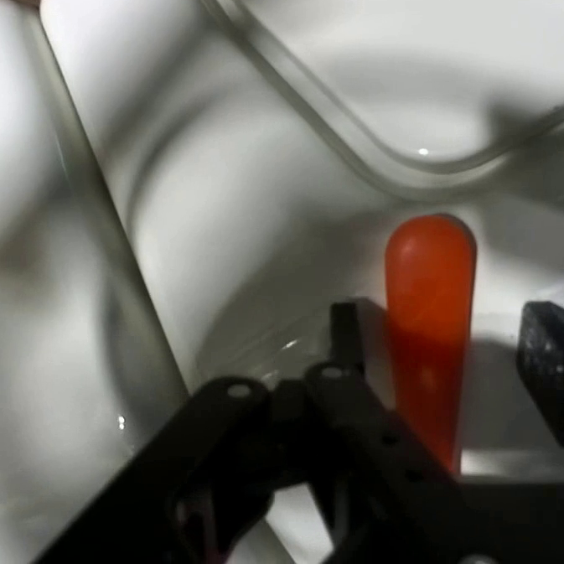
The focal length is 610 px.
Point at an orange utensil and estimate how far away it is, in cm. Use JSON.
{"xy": [431, 255], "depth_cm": 15.6}
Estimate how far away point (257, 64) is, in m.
0.187
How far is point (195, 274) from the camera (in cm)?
18.3
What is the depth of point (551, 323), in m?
0.151
